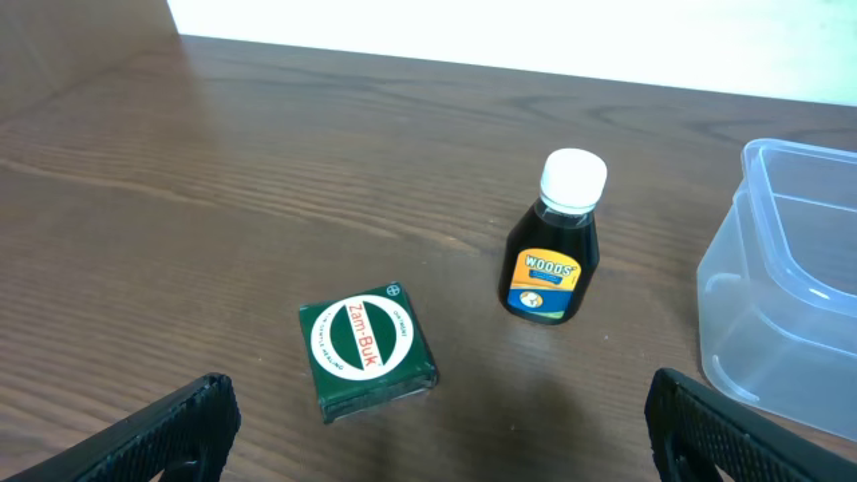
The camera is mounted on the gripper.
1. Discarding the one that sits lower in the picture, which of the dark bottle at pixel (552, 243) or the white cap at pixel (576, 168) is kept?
the white cap
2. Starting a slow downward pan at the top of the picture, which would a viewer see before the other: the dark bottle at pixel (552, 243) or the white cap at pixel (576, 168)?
the white cap
